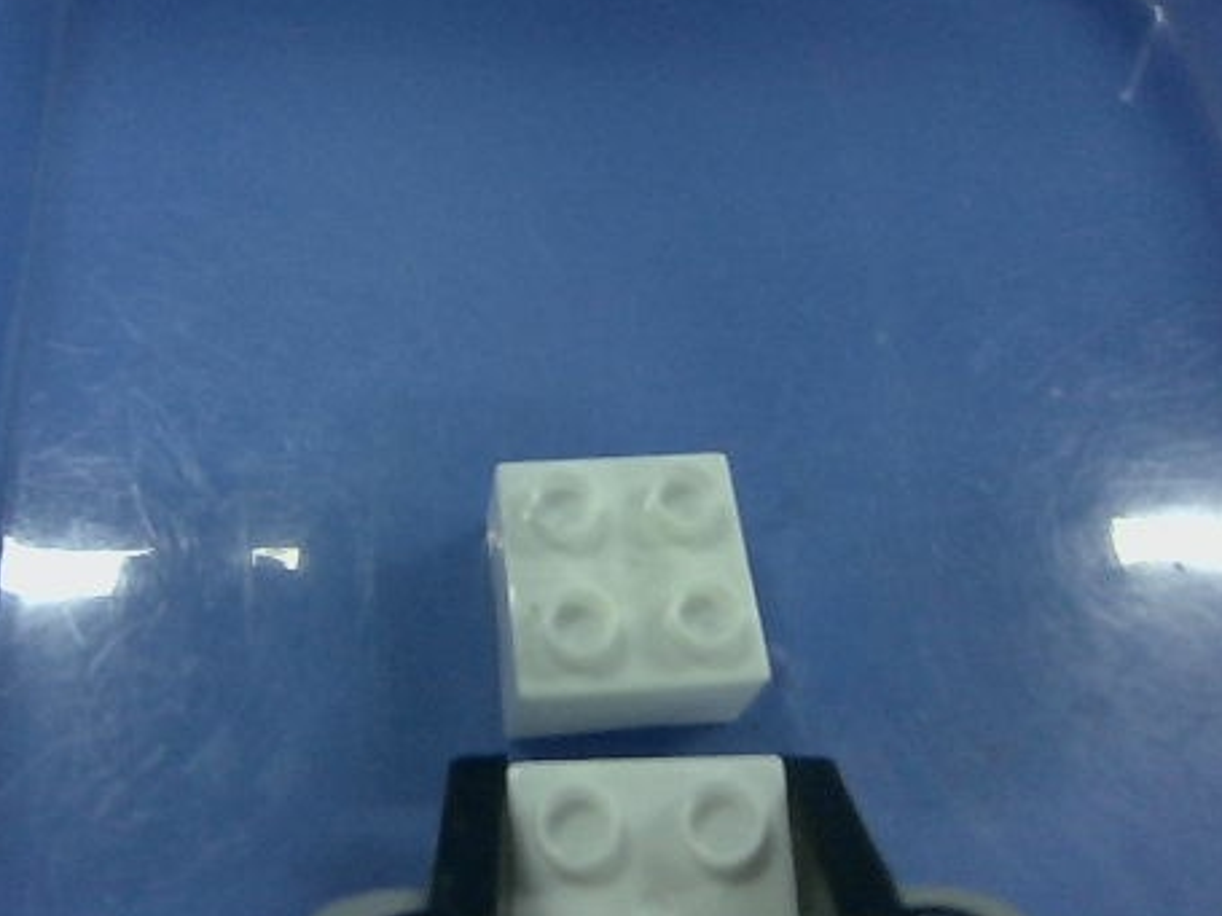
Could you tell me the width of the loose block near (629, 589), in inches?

1.3 in

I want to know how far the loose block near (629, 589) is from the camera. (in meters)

0.161 m

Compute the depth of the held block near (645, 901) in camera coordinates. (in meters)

0.143 m

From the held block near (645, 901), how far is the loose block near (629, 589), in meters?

0.037 m

